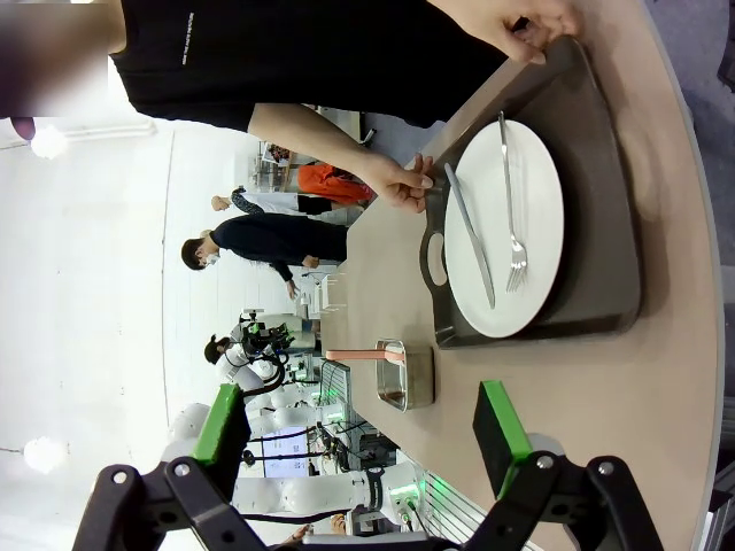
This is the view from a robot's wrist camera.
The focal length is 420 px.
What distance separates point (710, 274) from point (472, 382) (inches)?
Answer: 15.5 inches
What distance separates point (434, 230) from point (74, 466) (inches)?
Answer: 198.4 inches
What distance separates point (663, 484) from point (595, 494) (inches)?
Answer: 10.9 inches
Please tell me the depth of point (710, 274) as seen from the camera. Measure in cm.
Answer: 22.9 centimeters
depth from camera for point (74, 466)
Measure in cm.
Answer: 357.9 centimeters
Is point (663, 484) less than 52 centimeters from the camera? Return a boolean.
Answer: true
